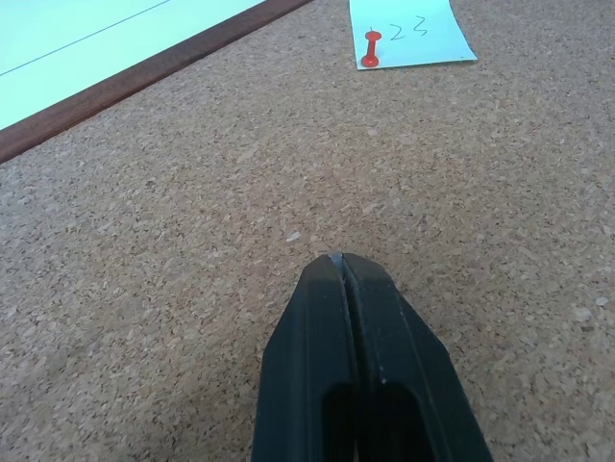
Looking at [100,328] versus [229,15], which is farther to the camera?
[229,15]

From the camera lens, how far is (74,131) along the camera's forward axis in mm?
153

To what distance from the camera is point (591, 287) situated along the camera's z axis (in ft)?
0.323

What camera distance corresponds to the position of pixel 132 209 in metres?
0.126

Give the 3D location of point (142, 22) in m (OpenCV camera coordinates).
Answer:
(-0.102, -0.131, 0.231)

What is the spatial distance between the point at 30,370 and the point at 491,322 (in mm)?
119

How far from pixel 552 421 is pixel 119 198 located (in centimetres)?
13.8

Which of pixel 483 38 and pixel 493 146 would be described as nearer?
pixel 493 146

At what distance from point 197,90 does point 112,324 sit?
0.106 m

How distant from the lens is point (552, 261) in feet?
0.340

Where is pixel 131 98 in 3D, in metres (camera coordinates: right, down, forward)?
(-0.077, -0.059, 0.164)

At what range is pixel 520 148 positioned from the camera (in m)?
0.129

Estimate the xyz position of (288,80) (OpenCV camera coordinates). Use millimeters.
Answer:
(-8, -66, 163)

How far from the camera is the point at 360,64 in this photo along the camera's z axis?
0.165 meters

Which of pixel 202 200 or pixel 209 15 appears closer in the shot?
pixel 202 200

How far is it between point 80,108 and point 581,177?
19.3 centimetres

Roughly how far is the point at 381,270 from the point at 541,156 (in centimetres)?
8.0

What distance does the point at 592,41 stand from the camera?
164mm

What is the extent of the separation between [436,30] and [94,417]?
0.657 feet

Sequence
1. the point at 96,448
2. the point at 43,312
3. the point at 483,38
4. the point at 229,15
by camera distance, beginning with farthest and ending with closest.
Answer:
the point at 229,15, the point at 483,38, the point at 43,312, the point at 96,448

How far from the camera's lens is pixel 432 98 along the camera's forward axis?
0.148m

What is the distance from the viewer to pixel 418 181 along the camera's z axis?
0.124m

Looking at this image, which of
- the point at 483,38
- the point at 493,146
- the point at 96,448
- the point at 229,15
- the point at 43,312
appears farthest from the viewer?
the point at 229,15
